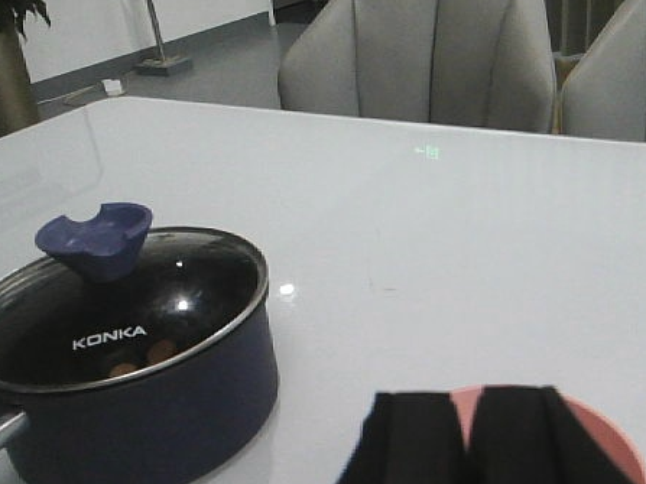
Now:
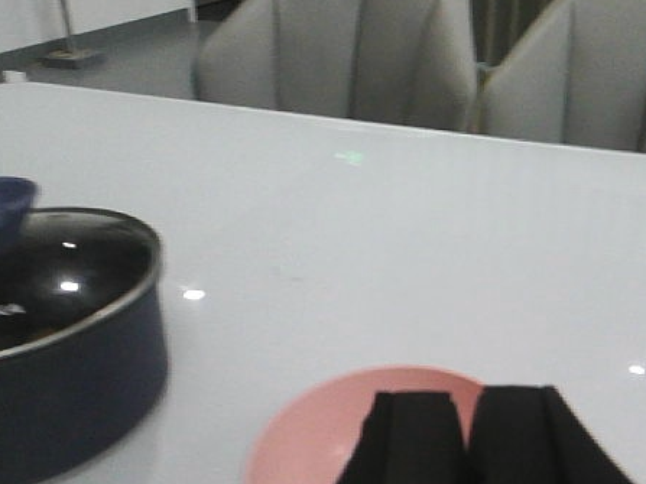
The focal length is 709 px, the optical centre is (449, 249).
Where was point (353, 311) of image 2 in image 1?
[442, 321]
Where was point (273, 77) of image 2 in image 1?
[354, 82]
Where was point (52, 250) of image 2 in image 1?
[167, 271]
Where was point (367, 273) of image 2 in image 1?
[455, 282]
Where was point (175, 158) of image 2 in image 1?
[266, 169]
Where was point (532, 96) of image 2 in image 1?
[612, 91]
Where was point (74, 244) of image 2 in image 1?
[184, 264]
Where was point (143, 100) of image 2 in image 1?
[234, 112]
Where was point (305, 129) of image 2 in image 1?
[387, 135]
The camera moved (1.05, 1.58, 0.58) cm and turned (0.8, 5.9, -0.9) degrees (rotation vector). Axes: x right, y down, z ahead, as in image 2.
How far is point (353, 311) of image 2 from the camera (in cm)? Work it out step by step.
Match in image 1: (442, 321)
Lens distortion: small
Corrected for the turn = (442, 321) rotated by (-0.8, -5.9, 0.9) degrees = (367, 331)
Disparity in y = 331 - 311 = 20 px
Pixels from centre = 331 - 249 = 82 px
Depth = (focal length · move down - pixels from centre · move ahead) / disparity = (709 · 1.58 - 82 · 0.58) / 20 = (1120.22 - 47.56) / 20 = 1072.66 / 20 = 53.6 cm
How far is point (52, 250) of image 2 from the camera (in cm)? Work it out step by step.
Match in image 1: (167, 271)
Lens distortion: small
Corrected for the turn = (167, 271) rotated by (-0.8, -5.9, 0.9) degrees = (78, 277)
Disparity in y = 277 - 250 = 27 px
Pixels from centre = 277 - 249 = 28 px
Depth = (focal length · move down - pixels from centre · move ahead) / disparity = (709 · 1.58 - 28 · 0.58) / 27 = (1120.22 - 16.24) / 27 = 1103.98 / 27 = 40.9 cm
